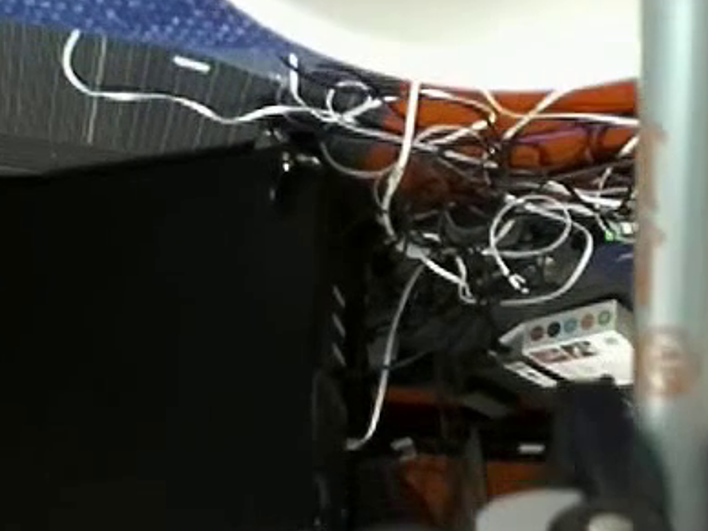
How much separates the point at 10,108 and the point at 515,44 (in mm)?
1495

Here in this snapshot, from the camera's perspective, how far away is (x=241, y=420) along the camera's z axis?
1477 mm

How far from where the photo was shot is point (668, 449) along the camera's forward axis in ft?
0.492

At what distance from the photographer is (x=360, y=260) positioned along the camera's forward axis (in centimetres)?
172.2

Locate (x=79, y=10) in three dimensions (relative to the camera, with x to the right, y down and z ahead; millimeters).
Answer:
(-60, -56, 299)

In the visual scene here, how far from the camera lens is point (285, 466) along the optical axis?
56.45 inches

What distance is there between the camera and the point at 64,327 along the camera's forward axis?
5.249ft

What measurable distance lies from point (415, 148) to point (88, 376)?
0.479 metres

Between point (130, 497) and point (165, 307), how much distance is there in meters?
0.236

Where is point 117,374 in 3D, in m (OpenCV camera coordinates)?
(-0.270, 0.127, 1.548)

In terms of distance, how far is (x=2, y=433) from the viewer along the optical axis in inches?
60.86

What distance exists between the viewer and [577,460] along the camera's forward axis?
15.0 cm

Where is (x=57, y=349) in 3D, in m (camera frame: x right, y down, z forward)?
(-0.347, 0.100, 1.587)

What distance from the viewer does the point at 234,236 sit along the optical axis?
5.265ft

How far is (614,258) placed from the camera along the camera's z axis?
1.851 meters
